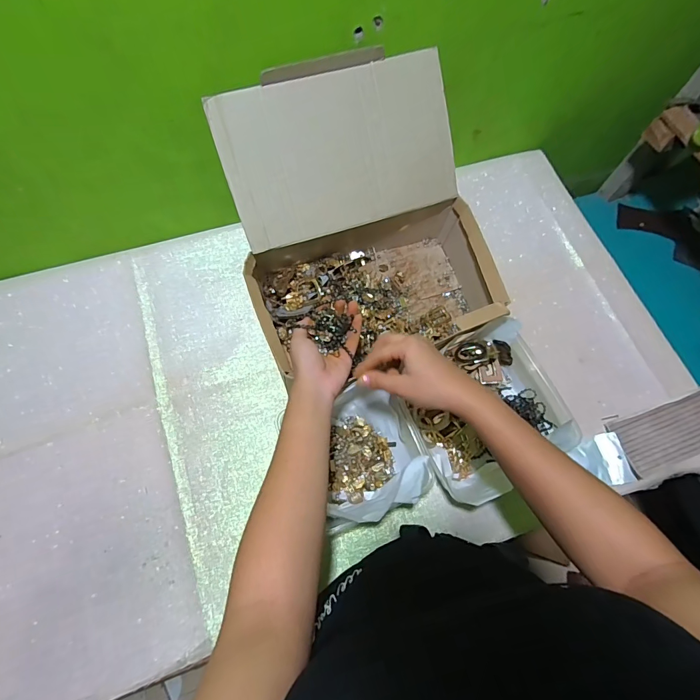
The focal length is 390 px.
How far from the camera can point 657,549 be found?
0.303 m

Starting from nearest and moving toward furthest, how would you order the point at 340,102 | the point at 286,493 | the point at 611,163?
1. the point at 286,493
2. the point at 340,102
3. the point at 611,163

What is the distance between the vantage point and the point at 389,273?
2.139 ft

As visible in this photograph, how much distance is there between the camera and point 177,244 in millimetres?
677

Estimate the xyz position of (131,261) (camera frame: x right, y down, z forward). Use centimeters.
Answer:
(-36.7, -14.9, 65.5)

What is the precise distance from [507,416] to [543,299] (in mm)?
363

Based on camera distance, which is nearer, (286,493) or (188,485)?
(286,493)

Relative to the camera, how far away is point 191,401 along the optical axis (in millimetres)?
569

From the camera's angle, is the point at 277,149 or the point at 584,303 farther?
the point at 584,303

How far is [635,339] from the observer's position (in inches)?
24.34

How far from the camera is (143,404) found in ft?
1.860

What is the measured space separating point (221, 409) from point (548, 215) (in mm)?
646

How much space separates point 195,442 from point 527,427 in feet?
1.405

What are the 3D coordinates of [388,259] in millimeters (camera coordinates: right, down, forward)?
(65, -155, 667)

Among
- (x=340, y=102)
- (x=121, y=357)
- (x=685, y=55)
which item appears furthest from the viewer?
(x=685, y=55)

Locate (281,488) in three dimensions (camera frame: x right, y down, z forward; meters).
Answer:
(-0.064, 0.128, 0.361)

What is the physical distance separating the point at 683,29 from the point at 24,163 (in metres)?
1.021

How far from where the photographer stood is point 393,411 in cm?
53.3

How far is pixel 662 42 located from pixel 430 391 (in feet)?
2.594

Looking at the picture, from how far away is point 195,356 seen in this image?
0.596m

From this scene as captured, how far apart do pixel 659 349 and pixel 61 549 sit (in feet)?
2.940

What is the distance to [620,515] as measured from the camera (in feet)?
1.062
